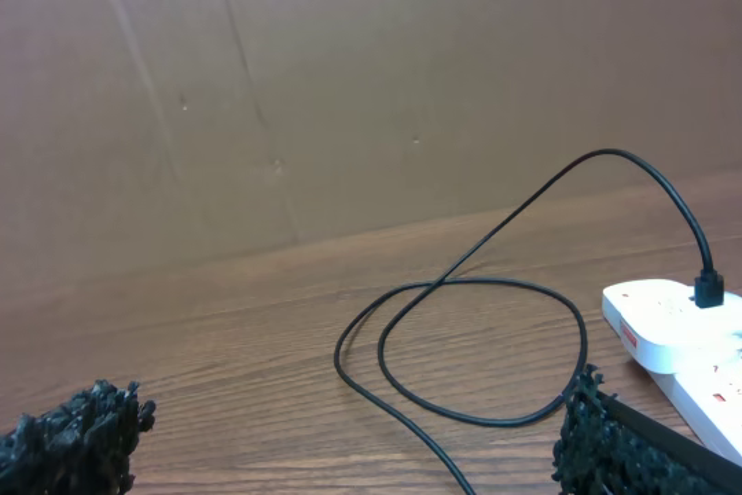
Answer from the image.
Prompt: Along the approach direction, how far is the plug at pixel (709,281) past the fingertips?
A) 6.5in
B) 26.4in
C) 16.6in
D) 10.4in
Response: A

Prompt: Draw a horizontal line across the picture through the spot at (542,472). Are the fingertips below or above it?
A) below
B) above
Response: B

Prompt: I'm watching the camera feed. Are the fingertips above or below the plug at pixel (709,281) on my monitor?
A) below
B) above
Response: A

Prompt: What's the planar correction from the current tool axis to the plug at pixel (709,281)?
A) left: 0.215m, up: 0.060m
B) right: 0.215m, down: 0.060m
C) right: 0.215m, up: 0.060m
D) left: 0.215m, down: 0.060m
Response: B

